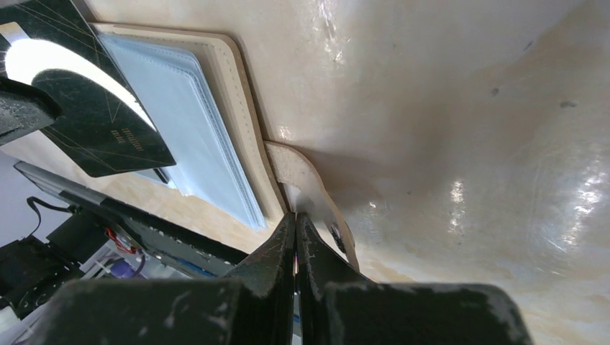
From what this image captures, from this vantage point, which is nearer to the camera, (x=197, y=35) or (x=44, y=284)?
(x=197, y=35)

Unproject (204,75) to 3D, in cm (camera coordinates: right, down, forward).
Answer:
(-3.3, -3.3, 10.3)

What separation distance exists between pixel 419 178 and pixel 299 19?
0.056 meters

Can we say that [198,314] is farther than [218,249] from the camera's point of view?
No

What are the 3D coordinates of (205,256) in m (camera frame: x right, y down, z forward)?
(-0.101, 0.083, 0.314)

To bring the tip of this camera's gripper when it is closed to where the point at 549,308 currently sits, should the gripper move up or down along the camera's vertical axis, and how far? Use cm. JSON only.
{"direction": "down", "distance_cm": 2.5}

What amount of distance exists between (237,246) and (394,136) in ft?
0.603

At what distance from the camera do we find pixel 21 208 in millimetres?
646

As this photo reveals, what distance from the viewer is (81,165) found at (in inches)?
6.72

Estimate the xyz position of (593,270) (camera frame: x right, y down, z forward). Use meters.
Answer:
(0.079, 0.026, 0.085)

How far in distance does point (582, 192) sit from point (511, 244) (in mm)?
28

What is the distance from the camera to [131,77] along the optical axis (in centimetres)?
12.5

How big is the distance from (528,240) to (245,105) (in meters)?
0.095

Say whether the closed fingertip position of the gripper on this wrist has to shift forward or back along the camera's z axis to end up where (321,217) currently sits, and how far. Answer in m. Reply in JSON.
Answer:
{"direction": "back", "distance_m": 0.021}

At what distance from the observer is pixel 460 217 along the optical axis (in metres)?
0.096

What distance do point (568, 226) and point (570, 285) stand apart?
0.091 feet

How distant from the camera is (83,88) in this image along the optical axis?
0.136 meters

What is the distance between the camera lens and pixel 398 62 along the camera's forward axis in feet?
0.234

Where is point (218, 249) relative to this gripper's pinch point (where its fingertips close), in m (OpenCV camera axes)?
(-0.076, 0.048, 0.137)

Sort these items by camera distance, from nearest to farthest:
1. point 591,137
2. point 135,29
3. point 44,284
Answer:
point 591,137, point 135,29, point 44,284

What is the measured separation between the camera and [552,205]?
0.252ft

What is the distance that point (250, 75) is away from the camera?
3.90 inches

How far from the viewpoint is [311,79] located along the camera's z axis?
0.088 m

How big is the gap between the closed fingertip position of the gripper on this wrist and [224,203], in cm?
4.4

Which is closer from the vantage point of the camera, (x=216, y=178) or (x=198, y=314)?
(x=198, y=314)

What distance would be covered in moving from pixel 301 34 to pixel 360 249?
0.325 ft

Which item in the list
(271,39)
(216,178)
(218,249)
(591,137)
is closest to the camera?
(591,137)
